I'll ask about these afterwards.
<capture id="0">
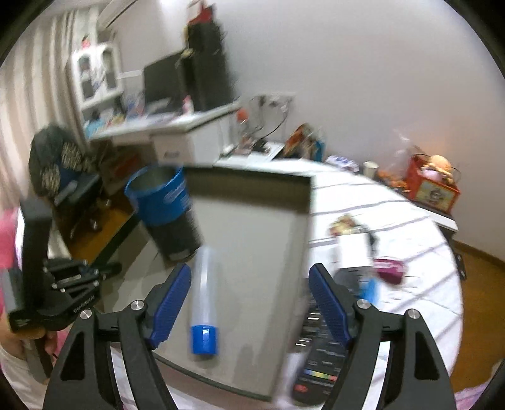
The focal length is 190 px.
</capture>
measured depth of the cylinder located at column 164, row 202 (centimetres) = 18.3
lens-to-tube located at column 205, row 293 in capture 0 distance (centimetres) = 18.4
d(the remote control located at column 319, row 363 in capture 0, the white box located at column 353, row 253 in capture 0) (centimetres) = 13.5
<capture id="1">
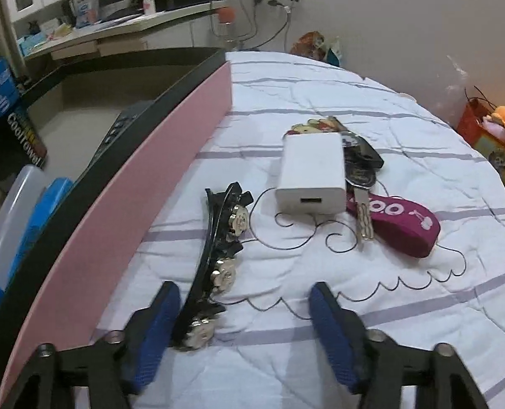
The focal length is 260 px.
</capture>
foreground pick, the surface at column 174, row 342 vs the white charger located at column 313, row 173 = surface at column 174, row 342
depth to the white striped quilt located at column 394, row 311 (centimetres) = 10.7
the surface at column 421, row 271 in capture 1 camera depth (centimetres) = 12.0
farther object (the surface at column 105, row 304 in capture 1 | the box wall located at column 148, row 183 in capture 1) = box wall located at column 148, row 183 in capture 1
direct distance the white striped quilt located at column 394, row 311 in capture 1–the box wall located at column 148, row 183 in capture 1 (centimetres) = 14.7
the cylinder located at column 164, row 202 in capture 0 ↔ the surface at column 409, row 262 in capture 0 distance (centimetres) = 32.5
